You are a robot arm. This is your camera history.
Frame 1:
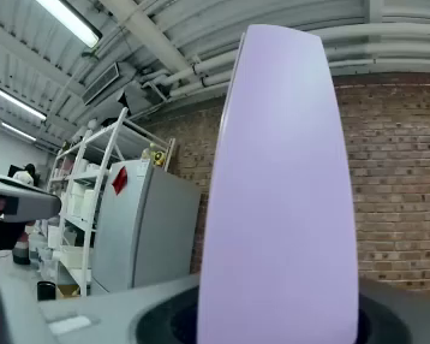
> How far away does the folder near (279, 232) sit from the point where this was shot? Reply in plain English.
Roughly 2.5 inches from the viewpoint.
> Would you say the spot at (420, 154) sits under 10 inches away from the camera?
no
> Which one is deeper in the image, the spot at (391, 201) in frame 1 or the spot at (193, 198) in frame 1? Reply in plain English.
The spot at (193, 198) in frame 1 is the farther one.
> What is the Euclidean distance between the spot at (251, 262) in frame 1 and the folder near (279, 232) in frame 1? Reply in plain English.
Somewhere around 0.6 inches.
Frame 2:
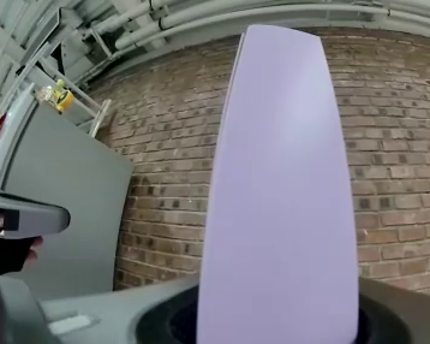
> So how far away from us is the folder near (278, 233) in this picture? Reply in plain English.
The folder near (278, 233) sits about 2.6 inches away.
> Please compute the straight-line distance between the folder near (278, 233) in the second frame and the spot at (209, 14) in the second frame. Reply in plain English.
I get 58.1 inches.
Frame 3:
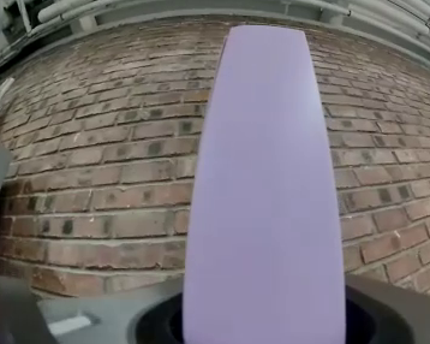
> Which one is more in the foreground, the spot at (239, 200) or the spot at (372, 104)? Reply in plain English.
The closer one is the spot at (239, 200).
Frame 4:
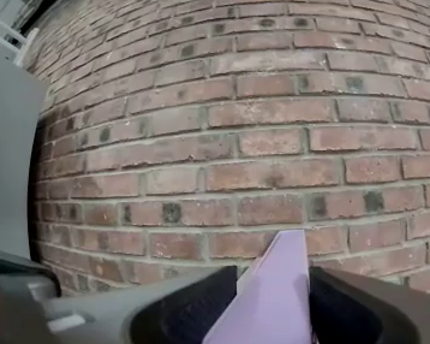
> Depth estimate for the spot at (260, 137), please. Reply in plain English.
Estimated at 12.2 inches.
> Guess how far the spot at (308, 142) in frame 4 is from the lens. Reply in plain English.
Estimated at 11.1 inches.
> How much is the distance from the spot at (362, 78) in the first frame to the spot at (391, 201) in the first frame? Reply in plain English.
Straight line: 44.0 inches.
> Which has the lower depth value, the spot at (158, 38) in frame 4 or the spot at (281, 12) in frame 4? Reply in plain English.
Pretty sure it's the spot at (281, 12) in frame 4.
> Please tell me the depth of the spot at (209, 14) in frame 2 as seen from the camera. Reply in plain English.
It's 41.2 inches away.
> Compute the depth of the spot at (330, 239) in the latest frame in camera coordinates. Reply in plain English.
9.7 inches, roughly.
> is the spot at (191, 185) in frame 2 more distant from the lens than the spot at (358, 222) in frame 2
yes
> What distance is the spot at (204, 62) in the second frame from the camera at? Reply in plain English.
Somewhere near 46.6 inches.
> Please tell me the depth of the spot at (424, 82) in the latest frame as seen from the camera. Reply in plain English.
I'd estimate 8.4 inches.
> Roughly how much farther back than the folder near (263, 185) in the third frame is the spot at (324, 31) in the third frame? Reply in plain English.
About 31.5 inches further away.
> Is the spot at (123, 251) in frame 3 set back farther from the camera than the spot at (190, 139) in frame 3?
no
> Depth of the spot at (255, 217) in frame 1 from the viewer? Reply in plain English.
2.6 inches or so.
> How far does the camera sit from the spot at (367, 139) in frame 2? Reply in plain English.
It's roughly 21.9 inches from the lens.
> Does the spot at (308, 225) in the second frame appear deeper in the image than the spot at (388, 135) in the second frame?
no
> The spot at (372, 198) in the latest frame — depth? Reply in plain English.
About 9.2 inches from the camera.
